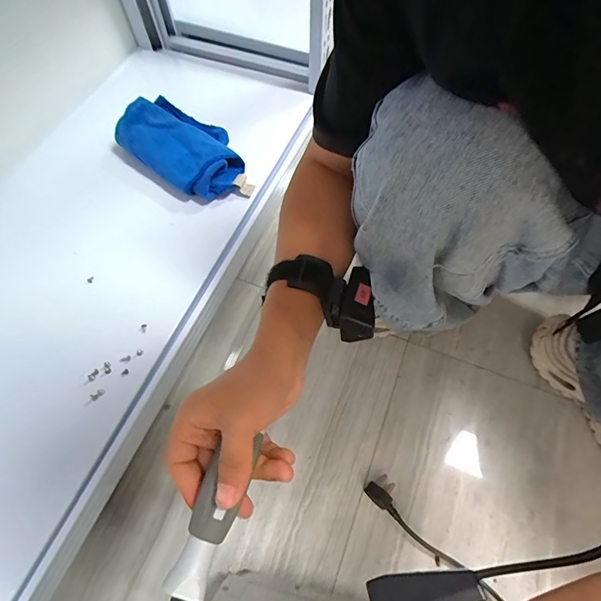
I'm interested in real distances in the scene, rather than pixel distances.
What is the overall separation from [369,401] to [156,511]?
337 millimetres

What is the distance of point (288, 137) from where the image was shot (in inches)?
26.29

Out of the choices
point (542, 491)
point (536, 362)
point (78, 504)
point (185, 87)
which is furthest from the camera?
point (185, 87)

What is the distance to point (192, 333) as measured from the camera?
51.3cm

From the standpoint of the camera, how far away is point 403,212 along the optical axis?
0.834 ft

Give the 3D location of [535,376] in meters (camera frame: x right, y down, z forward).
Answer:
(0.375, 0.121, 0.605)

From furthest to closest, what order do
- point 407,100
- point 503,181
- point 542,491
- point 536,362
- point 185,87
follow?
point 185,87 → point 536,362 → point 542,491 → point 407,100 → point 503,181

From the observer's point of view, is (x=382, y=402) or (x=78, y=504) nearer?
(x=78, y=504)

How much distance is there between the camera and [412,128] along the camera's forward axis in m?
0.236

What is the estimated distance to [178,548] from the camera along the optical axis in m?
0.501

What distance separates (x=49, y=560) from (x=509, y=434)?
0.598m

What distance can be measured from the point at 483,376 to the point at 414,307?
1.053 ft

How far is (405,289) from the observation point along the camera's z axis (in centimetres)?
34.0

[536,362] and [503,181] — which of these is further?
[536,362]

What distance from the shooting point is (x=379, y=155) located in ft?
0.832

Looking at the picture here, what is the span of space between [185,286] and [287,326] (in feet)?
1.468

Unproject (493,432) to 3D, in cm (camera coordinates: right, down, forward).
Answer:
(28.6, 19.6, 56.3)

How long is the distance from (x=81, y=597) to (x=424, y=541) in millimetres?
445

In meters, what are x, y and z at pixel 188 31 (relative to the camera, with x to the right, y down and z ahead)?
(-0.252, -0.607, 0.855)

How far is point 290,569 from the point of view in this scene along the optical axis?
0.485 metres

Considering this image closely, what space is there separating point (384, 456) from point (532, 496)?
0.206m

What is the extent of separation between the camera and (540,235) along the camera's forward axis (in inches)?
9.62

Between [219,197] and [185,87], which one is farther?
[185,87]
